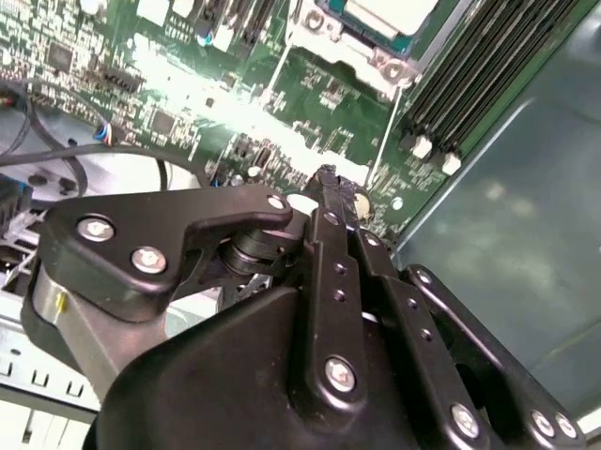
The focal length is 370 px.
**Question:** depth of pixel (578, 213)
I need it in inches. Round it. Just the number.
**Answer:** 6

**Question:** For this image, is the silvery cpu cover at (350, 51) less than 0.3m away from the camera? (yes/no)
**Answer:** Yes

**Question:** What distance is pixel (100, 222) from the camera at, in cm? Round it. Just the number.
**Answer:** 7

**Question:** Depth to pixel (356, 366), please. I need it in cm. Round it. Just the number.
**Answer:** 7

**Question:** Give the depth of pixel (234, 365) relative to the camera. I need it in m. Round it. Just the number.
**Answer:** 0.06

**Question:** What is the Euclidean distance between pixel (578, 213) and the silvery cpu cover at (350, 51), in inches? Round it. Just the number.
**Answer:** 5

